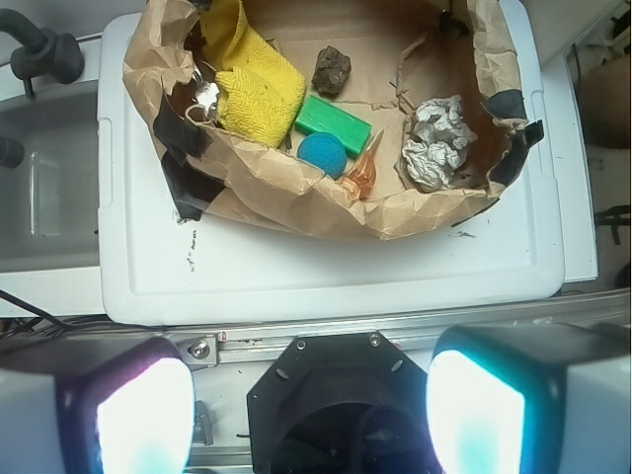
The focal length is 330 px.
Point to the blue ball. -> (323, 154)
